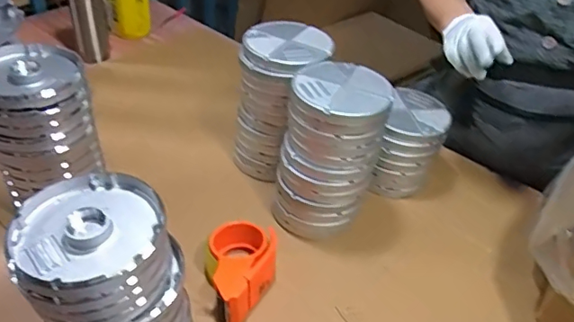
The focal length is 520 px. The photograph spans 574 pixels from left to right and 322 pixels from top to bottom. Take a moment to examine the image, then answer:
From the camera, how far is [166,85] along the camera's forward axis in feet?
3.478

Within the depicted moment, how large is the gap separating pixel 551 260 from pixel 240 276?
373 millimetres

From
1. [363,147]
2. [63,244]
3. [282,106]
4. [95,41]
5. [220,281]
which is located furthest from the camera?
[95,41]

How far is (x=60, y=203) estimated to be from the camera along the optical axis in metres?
0.501

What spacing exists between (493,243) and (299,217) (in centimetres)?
30.5

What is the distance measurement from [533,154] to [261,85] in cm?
49.3

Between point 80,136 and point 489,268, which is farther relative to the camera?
point 489,268

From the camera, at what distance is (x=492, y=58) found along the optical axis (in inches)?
27.82

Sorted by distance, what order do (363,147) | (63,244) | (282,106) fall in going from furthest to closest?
1. (282,106)
2. (363,147)
3. (63,244)

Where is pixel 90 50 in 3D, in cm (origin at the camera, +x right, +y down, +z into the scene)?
(-42.4, -23.7, 111.0)

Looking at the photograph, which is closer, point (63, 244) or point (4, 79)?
point (63, 244)

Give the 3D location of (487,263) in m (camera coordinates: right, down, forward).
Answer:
(0.297, 0.153, 0.764)

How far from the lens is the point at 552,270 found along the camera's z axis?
0.604 metres

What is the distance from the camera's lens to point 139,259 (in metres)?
0.446

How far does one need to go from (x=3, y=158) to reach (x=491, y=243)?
713 millimetres

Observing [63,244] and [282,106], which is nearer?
[63,244]

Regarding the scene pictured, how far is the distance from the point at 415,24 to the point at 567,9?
62.87 inches

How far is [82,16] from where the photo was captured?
107.5 centimetres

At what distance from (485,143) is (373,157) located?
0.309 metres

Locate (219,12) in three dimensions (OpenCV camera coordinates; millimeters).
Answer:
(-233, -517, 1788)

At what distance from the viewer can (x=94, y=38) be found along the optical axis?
1.118 metres

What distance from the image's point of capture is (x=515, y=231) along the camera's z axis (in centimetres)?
80.7

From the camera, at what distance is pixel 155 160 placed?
2.828 ft
